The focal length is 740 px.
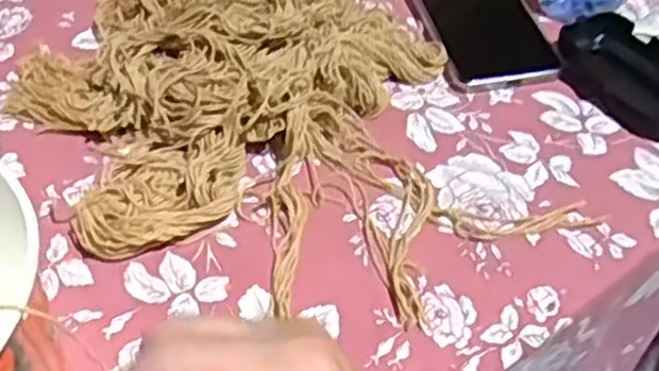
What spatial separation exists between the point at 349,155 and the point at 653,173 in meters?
0.19

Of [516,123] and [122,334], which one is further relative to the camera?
[516,123]

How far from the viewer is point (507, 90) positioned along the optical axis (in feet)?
1.78

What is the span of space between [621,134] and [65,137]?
1.233ft

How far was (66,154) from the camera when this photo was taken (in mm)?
499

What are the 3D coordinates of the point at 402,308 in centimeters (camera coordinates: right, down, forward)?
(4.0, 6.8, 41.0)

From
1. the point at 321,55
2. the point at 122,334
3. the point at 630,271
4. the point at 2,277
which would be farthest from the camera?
the point at 321,55

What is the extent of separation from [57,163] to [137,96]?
0.07m

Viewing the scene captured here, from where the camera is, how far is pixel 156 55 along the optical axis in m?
0.51

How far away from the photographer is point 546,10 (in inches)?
23.81

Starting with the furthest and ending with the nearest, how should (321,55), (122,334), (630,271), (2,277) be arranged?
(321,55) → (630,271) → (122,334) → (2,277)

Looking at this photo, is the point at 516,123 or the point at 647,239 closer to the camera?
the point at 647,239

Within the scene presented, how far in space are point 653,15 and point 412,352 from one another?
1.209 ft

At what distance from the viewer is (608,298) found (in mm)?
446

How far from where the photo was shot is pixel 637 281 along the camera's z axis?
0.46m

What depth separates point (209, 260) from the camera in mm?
435

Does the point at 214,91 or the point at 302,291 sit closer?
the point at 302,291

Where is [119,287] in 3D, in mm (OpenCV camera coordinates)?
(-123, 59, 422)

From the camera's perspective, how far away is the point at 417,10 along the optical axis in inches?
23.88

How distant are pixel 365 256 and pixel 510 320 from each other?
0.09 m

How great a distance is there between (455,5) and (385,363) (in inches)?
14.69

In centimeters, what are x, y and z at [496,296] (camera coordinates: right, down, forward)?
(9.2, 6.2, 41.9)

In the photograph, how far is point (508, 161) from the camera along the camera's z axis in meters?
0.49
